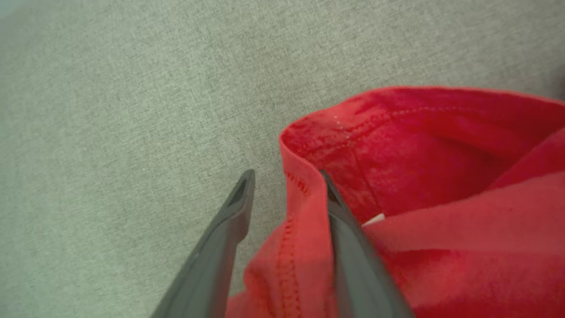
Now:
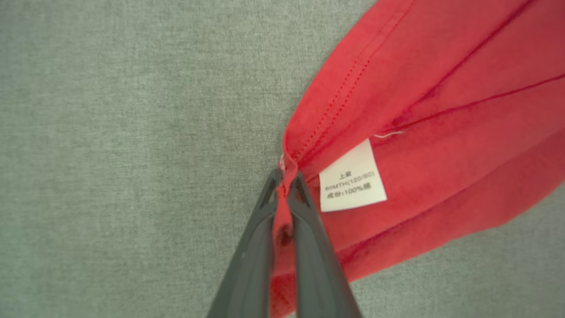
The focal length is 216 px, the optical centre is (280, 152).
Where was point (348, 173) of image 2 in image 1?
out of view
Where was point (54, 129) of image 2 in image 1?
out of view
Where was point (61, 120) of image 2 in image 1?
out of view
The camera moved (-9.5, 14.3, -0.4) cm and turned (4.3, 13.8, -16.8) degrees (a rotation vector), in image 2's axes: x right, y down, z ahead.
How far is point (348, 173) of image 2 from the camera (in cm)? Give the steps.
Match in image 1: out of view, so can't triangulate
Depth: about 9.4 cm
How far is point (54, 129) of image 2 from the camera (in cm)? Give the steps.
Match in image 1: out of view, so can't triangulate
Depth: about 9.1 cm
